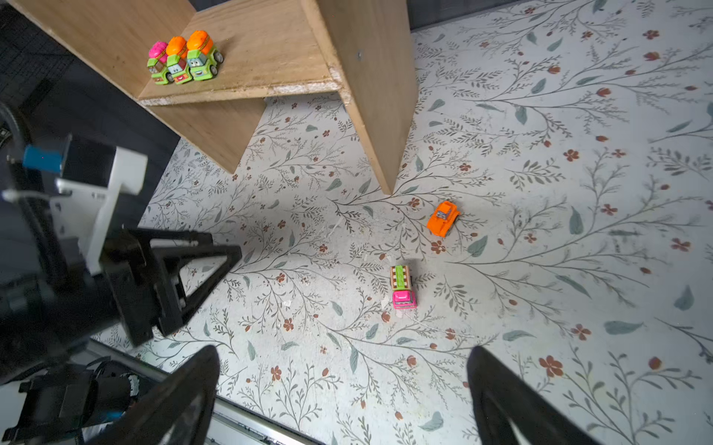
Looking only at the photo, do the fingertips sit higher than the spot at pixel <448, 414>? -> Yes.
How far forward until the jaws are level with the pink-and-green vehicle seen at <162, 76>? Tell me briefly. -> 0.353 m from the fingertips.
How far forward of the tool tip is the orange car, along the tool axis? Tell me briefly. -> Roughly 0.236 m ahead of the tips.
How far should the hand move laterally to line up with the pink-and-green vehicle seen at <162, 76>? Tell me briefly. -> My estimate is 0.260 m left.
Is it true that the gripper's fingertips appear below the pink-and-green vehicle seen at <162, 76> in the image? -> Yes.
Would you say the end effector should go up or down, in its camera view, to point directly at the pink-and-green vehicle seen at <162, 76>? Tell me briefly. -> Shift up.
